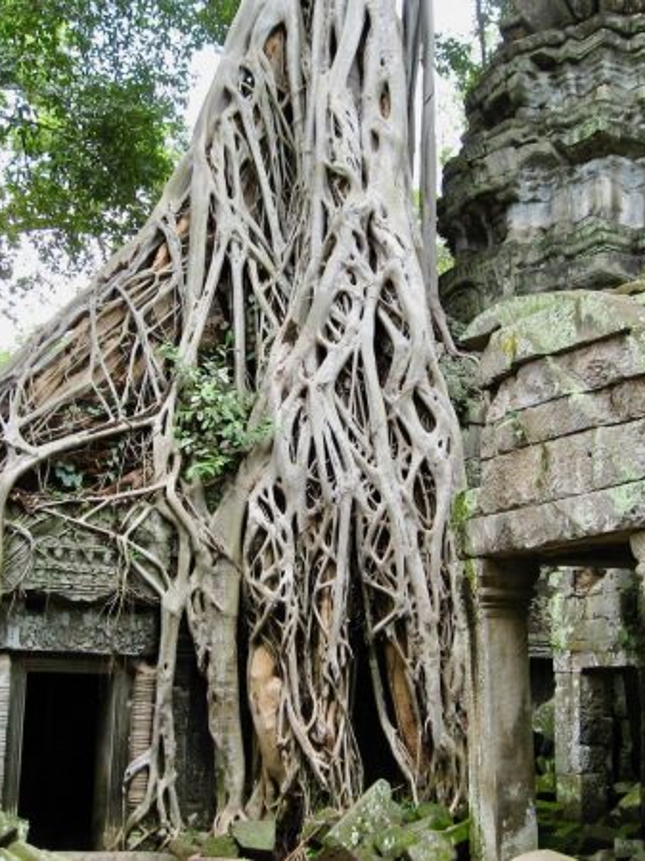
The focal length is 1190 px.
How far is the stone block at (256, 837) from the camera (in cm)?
639.8
